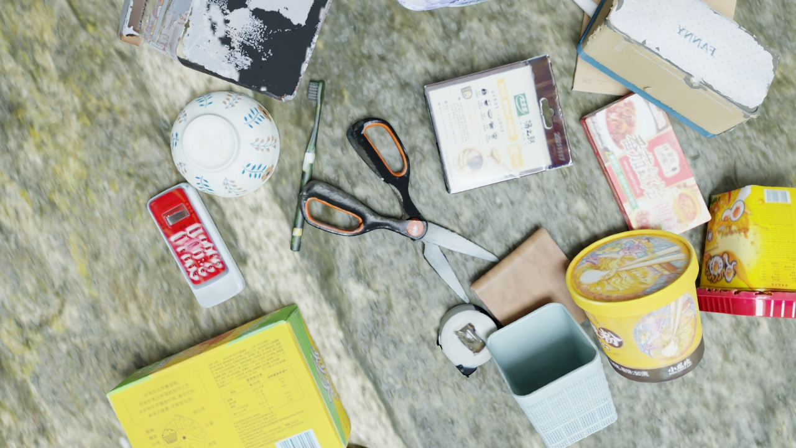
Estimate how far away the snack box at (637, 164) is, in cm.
59.2
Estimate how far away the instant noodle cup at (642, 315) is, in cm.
56.6
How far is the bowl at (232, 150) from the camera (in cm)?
59.0
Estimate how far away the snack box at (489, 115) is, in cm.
58.3
